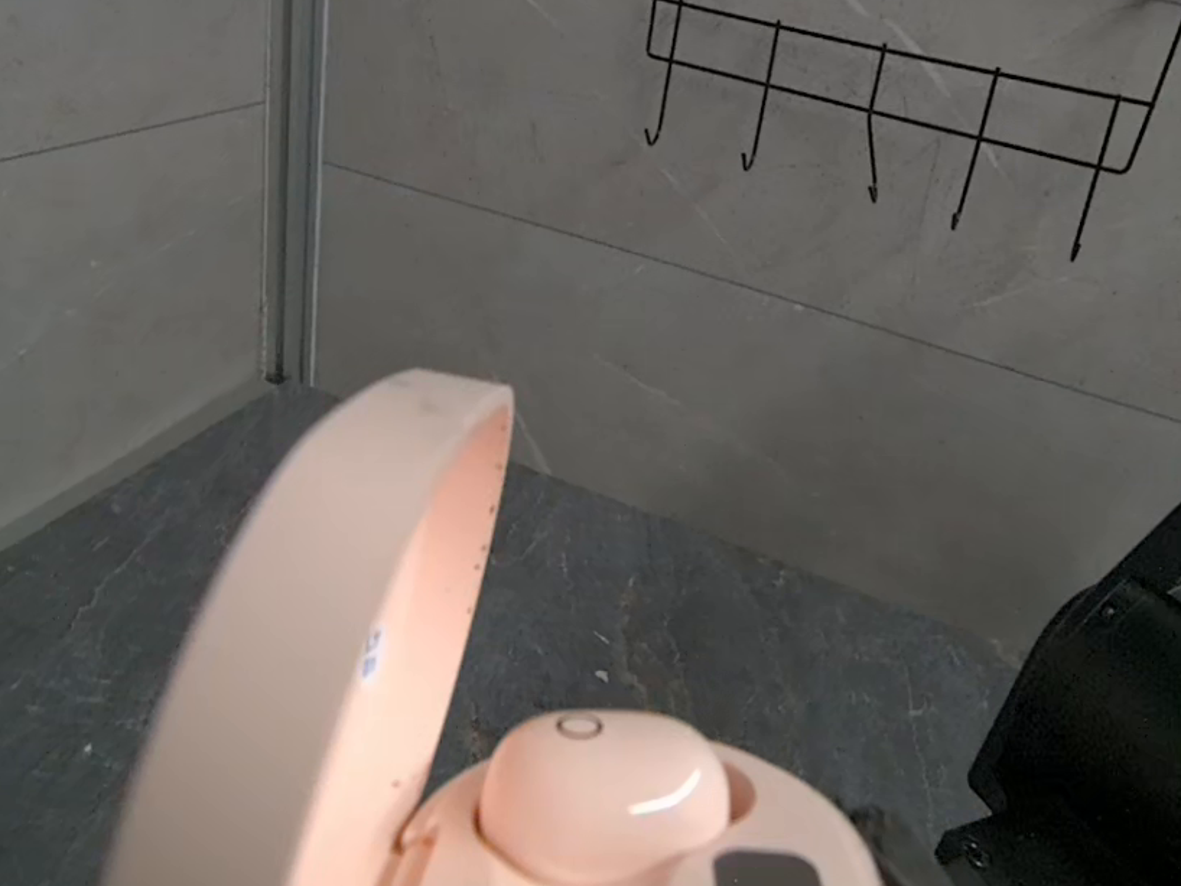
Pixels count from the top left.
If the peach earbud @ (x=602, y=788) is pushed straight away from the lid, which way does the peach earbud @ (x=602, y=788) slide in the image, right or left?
right
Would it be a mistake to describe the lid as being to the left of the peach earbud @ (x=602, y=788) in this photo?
no
